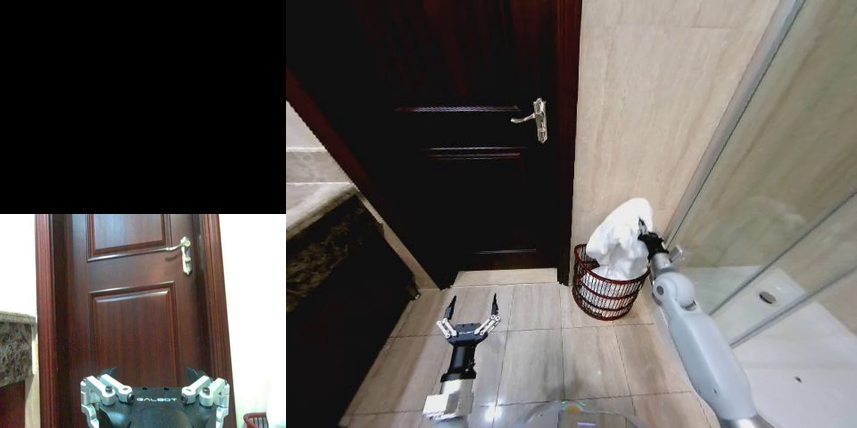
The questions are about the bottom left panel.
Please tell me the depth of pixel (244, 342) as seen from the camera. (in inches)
Estimated at 24.4 in.
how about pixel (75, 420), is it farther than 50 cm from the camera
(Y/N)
Y
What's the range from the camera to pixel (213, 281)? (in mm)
Around 629 mm.
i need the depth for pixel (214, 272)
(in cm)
Approximately 62.8 cm.
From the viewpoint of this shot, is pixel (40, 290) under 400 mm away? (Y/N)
N
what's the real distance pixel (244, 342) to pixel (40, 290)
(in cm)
92.5 cm or so.
